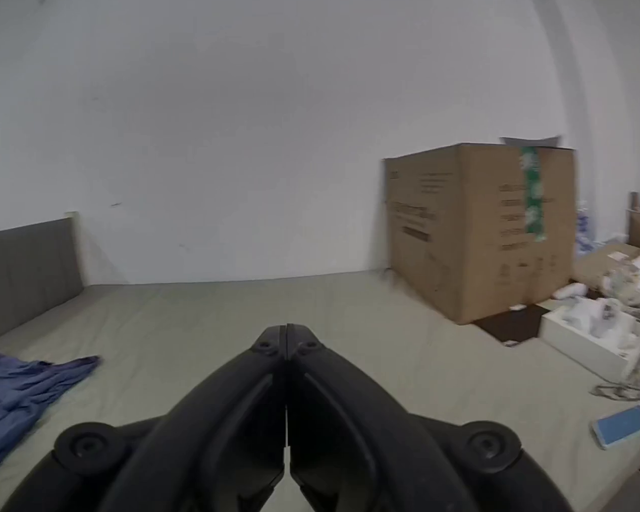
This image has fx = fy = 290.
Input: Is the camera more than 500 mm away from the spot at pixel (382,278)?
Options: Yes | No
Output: Yes
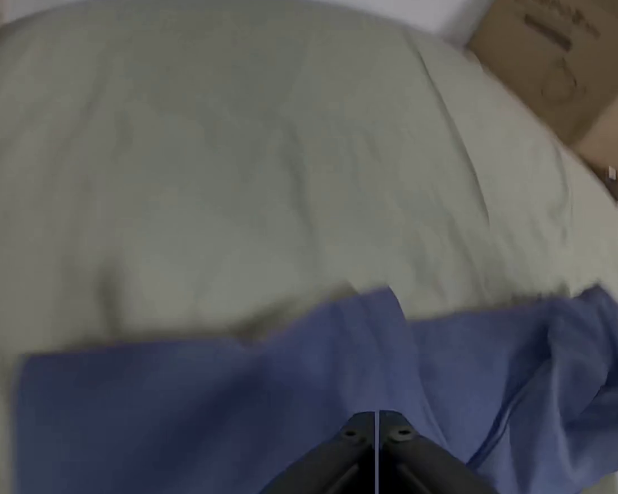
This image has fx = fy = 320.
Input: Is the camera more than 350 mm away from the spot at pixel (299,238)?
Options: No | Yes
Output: No
